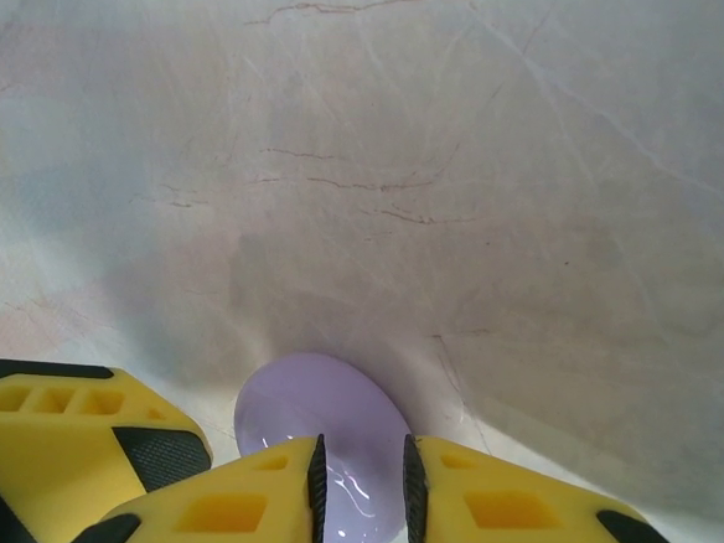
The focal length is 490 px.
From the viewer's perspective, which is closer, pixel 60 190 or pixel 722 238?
pixel 722 238

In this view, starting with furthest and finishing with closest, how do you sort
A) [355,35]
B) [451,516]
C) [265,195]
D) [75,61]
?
[75,61], [265,195], [355,35], [451,516]

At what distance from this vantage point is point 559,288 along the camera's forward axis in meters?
0.080

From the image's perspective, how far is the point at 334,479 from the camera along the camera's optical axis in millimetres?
107

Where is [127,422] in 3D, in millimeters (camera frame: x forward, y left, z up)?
(126, 62, -40)

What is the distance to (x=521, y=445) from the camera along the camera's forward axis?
0.095m

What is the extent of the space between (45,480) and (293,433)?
67 millimetres

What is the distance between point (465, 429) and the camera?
0.334 ft

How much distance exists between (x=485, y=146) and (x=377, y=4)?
1.18 inches

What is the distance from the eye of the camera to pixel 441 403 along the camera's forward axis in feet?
0.338

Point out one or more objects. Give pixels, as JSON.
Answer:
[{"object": "case", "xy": [326, 438]}]

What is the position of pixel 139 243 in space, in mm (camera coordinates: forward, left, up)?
(155, 71, 9)

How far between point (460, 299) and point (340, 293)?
2.9 centimetres

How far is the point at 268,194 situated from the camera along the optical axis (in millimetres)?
112

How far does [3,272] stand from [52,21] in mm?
160

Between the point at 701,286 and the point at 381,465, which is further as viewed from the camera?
the point at 381,465

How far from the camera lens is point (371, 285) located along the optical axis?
4.07 inches

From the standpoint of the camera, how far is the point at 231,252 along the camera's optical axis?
0.420ft
